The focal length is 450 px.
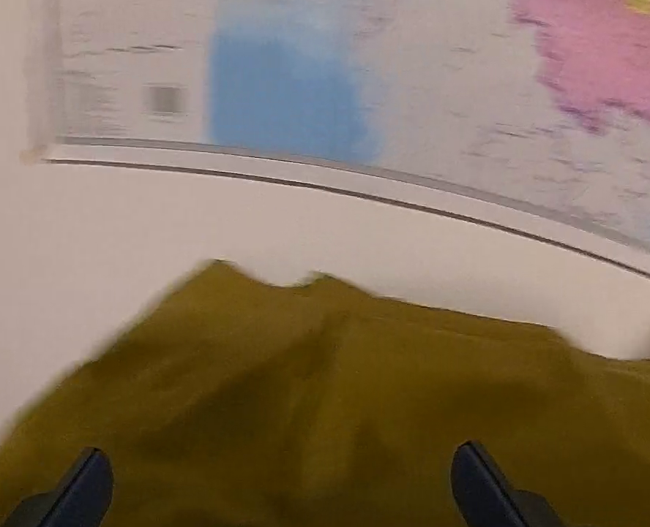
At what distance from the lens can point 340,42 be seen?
0.234m

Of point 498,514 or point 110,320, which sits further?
point 110,320

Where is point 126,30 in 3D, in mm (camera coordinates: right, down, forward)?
(-121, -155, 244)

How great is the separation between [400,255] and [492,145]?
0.305 feet

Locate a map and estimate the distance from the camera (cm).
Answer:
[425, 42], 22.5 cm

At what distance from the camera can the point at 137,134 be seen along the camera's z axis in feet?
0.936

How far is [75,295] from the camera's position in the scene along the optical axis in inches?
14.35

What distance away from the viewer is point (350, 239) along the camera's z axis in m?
0.293

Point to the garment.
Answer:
(315,517)

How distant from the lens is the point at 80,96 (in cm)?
27.6

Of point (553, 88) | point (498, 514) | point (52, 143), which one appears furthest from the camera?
point (52, 143)

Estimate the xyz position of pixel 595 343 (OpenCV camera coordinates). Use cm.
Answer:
(19.8, 5.2, 28.3)

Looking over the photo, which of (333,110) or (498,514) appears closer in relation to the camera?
(498,514)

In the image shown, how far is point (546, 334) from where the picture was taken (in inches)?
10.00

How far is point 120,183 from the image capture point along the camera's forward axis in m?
0.307

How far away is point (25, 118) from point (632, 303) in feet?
1.572

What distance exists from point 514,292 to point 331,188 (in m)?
0.138

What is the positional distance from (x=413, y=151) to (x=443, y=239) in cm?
5.9

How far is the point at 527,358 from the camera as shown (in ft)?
0.710
